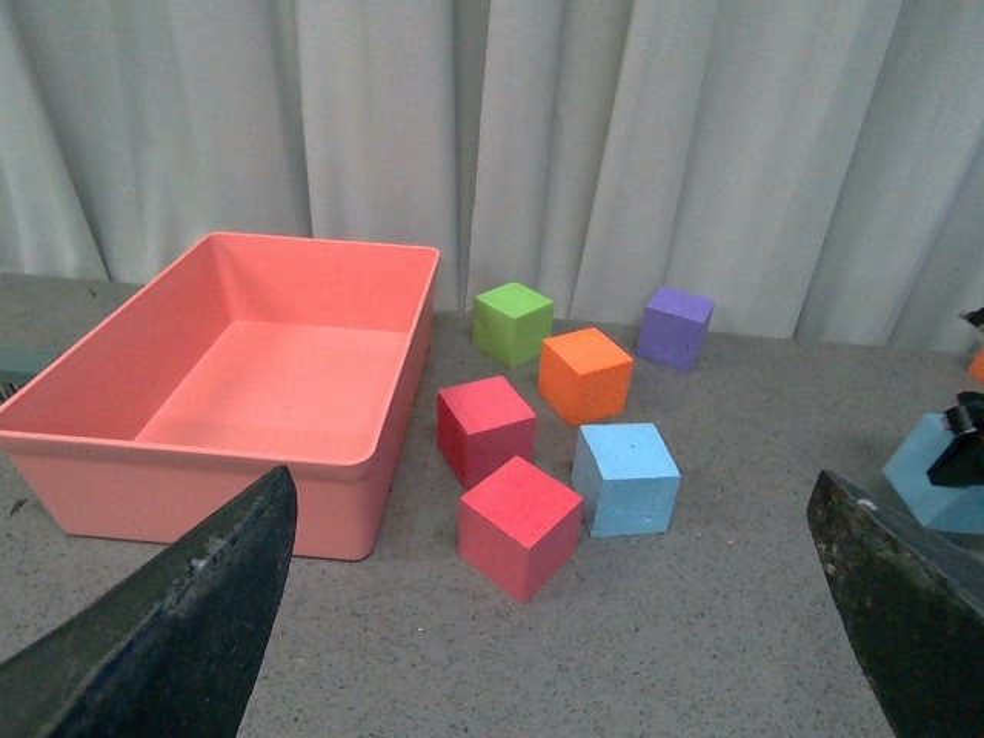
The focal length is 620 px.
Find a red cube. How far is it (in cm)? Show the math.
Pixel: (520, 515)
Edge pixels: (481, 570), (554, 479)
Apparent size = sqrt((554 - 481)**2 + (570 - 479)**2) = 117 px
Physical size ~ 8.0 cm
Depth = focal length * physical size / apparent size = 620 * 8.0 / 117 = 42.4 cm
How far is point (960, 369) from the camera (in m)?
0.692
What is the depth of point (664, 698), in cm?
35.8
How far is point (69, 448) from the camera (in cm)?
36.9
